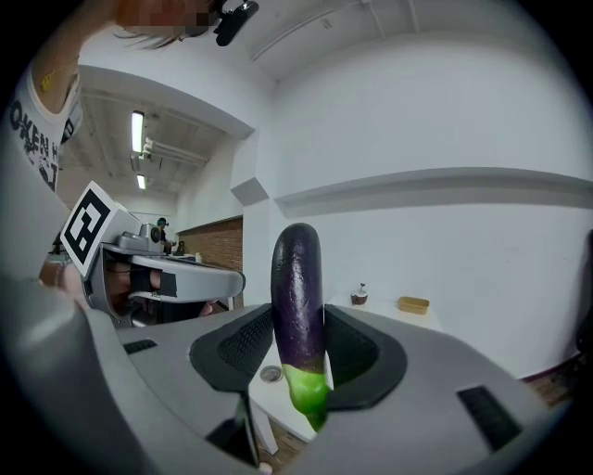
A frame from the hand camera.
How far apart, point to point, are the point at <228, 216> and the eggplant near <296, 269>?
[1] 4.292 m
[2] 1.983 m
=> [2]
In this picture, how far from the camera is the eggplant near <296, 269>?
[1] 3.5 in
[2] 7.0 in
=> [1]
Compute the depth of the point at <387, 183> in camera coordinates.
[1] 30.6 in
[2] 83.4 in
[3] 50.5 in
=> [1]
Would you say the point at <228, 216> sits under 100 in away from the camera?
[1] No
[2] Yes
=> [2]
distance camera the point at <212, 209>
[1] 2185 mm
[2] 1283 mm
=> [1]
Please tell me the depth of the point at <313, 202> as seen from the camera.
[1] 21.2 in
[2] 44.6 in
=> [2]
